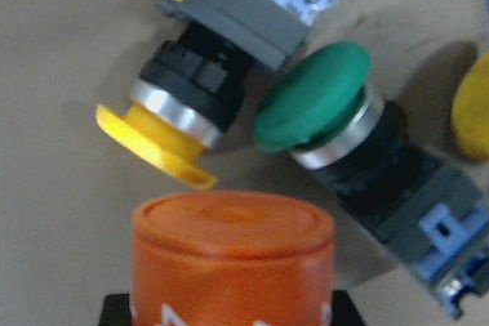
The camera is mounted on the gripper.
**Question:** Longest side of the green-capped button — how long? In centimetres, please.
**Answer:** roughly 3.7 centimetres

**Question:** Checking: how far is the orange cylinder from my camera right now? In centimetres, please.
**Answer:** roughly 12.1 centimetres

